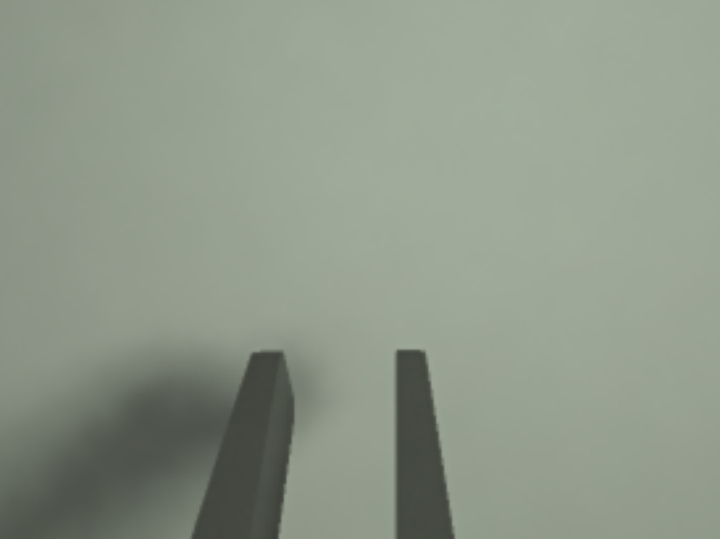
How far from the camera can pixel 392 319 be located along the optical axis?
0.122m

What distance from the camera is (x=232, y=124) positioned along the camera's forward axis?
0.101 m

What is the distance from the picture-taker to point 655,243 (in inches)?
4.66

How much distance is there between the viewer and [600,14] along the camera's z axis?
96 millimetres

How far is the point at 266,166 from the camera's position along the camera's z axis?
0.105m

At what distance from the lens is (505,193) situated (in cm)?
11.1

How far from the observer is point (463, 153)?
106 mm
